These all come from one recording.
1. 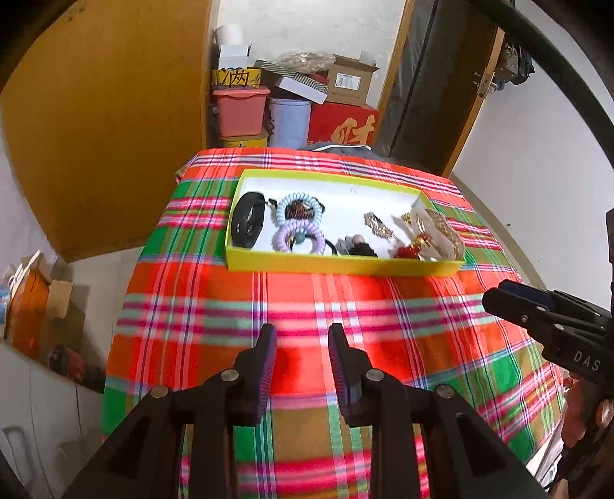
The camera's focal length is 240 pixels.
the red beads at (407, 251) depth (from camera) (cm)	25
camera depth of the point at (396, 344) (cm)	20
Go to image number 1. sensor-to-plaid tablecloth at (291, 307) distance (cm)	21
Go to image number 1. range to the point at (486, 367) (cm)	19
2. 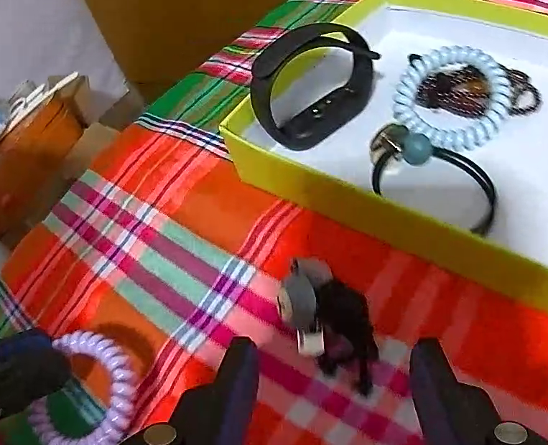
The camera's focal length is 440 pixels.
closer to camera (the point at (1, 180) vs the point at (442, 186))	point at (442, 186)
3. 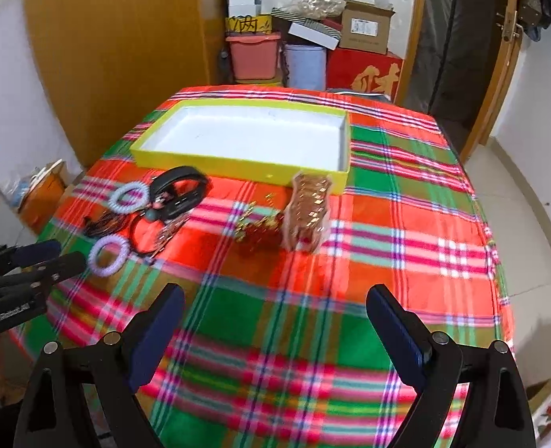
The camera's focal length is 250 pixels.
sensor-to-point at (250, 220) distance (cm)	24
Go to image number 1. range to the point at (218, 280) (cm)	22
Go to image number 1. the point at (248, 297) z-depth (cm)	21
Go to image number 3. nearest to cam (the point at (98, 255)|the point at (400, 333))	point at (400, 333)
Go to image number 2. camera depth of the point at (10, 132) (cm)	73
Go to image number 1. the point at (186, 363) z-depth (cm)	16
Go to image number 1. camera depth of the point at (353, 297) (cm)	23
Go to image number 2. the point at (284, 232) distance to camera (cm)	18
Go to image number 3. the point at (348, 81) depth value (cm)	101
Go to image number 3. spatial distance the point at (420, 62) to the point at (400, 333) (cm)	186
